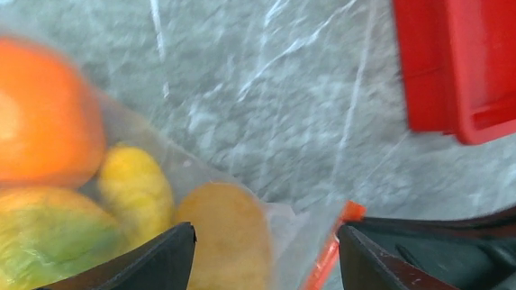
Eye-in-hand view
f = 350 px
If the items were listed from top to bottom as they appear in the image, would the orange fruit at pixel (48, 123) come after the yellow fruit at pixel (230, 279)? No.
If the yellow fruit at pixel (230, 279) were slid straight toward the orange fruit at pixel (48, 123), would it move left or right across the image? Left.
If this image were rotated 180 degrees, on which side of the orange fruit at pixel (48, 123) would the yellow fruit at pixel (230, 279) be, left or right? Left.
